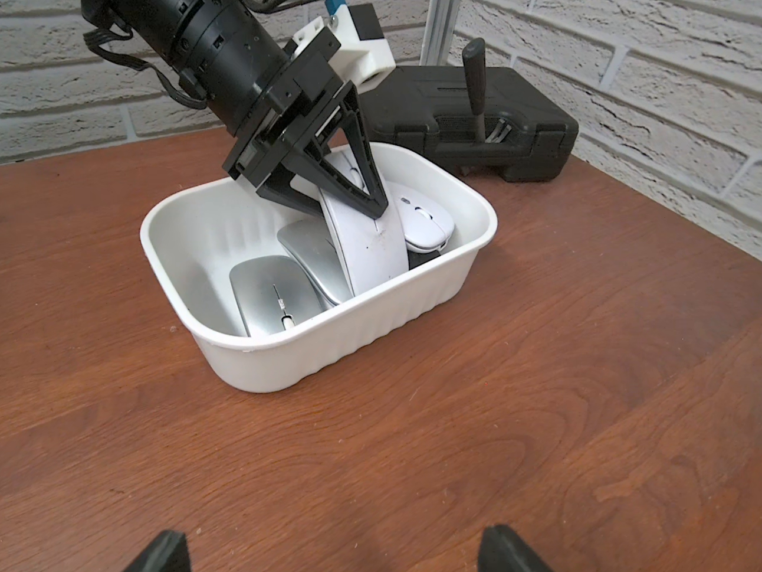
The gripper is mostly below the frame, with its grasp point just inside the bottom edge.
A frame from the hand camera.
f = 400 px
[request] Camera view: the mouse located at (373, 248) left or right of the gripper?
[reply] Right!
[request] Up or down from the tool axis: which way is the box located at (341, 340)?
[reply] Move down.
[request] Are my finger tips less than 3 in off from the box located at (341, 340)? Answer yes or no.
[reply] No
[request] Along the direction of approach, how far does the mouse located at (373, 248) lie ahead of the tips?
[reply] Estimated 21.8 cm.
